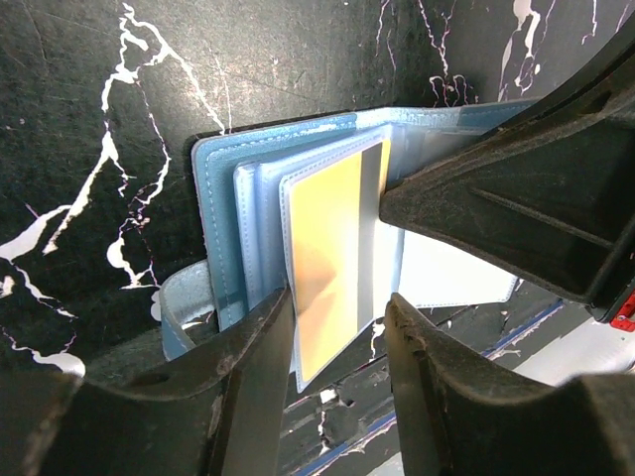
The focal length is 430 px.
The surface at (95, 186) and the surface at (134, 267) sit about 0.03m from each other.
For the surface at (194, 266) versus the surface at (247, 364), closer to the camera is the surface at (247, 364).
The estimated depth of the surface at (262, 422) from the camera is 0.09m.
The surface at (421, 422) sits 0.07m from the camera.
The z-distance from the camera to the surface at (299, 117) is 0.14m.
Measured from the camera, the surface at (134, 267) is 0.13m away.
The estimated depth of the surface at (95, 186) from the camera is 0.12m.
